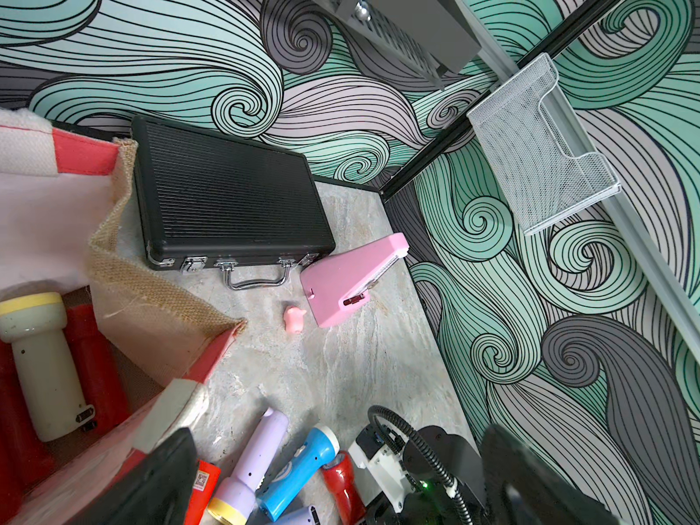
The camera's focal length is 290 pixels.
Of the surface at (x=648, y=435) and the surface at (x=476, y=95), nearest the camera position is the surface at (x=648, y=435).
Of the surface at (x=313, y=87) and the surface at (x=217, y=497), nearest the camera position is the surface at (x=217, y=497).
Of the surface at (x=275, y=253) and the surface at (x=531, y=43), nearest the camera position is the surface at (x=275, y=253).
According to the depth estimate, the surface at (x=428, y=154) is 78 cm from the camera.
